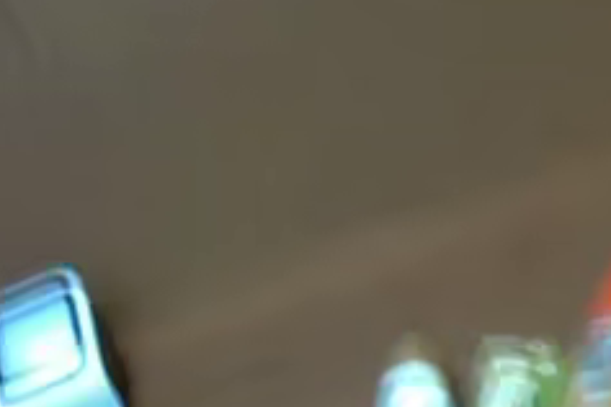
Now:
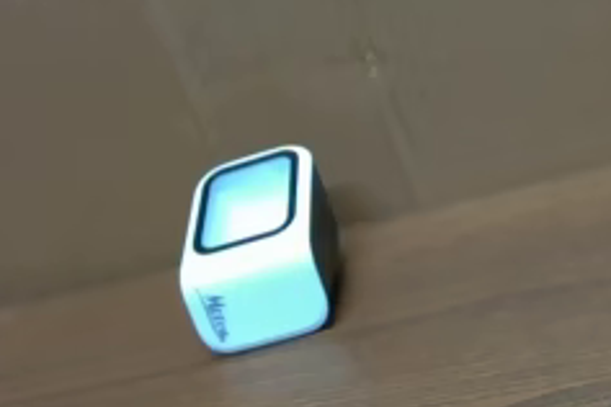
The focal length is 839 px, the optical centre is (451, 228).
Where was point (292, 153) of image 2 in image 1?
[68, 293]
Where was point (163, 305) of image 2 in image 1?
out of view
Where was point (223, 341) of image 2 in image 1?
out of view
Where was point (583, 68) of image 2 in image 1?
[303, 186]
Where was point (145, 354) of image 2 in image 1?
out of view
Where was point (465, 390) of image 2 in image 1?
out of view
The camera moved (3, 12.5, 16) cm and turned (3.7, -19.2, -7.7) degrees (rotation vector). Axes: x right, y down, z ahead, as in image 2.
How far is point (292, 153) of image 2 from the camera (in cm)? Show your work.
In image 1: (68, 293)
Lens distortion: small
With the camera's turn undone = (68, 293) rotated by (-3.7, 19.2, 7.7) degrees = (363, 310)
Shift in y = 310 - 153 = 157 px
Pixels from centre = 310 - 228 = 82 px
Depth = (focal length · move down - pixels from centre · move ahead) / shift = (839 · 12.5 - 82 · 16) / 157 = (10487.5 - 1312) / 157 = 9175.5 / 157 = 58.4 cm
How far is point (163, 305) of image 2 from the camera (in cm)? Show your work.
In image 1: out of view, so can't triangulate
Depth by eye ≈ 65.0 cm
